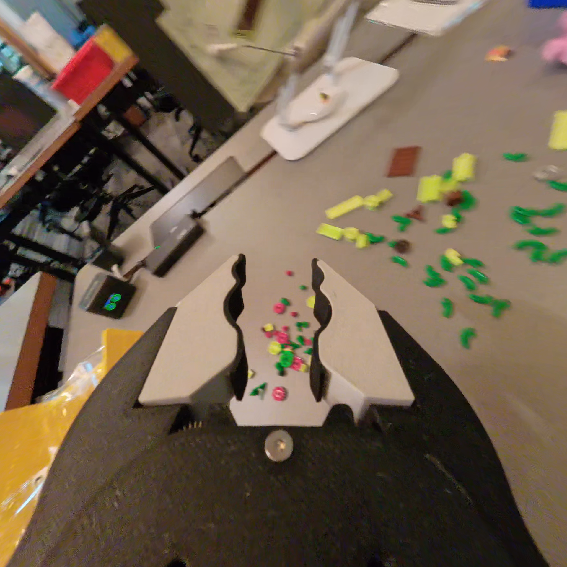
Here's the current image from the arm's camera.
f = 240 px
Who is nearer to the camera, point (0, 31) or the yellow bag at (37, 429)?
=> the yellow bag at (37, 429)
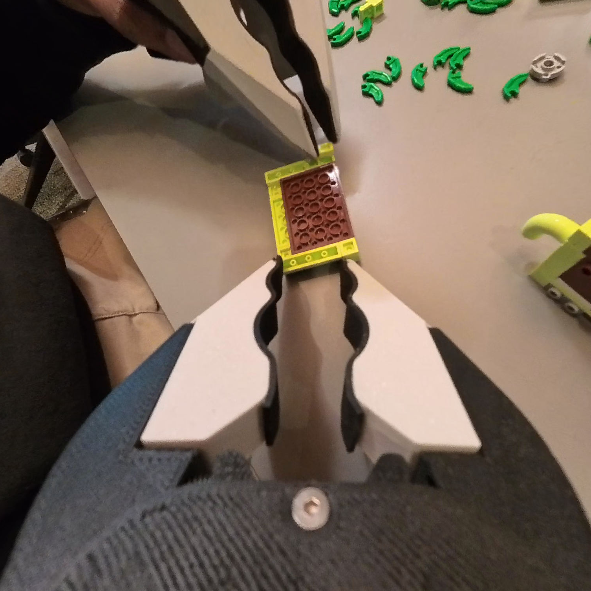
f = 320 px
Who is nearer to the camera, point (469, 137) or point (468, 5)?
=> point (469, 137)
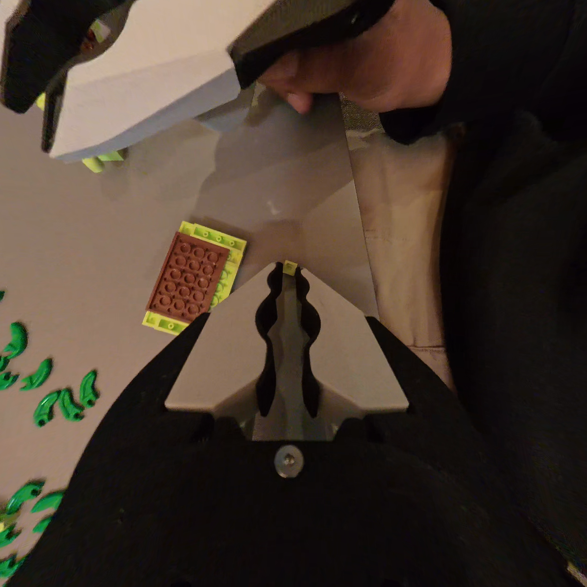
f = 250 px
Who is nearer to the camera, point (532, 217) or point (389, 49)?
=> point (389, 49)
